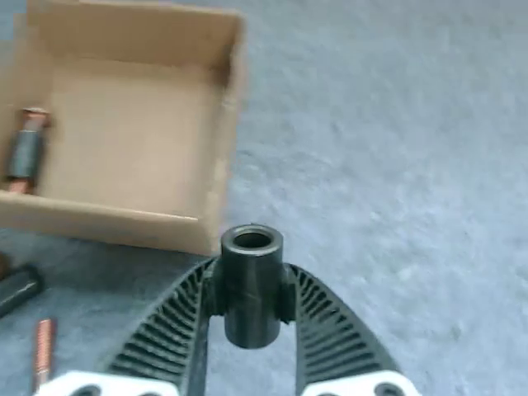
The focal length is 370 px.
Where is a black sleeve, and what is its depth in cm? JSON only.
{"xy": [249, 289], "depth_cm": 11.1}
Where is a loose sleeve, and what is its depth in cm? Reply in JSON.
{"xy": [16, 289], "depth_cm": 20.9}
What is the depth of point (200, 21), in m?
0.253
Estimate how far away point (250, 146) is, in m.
0.267
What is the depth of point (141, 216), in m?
0.187
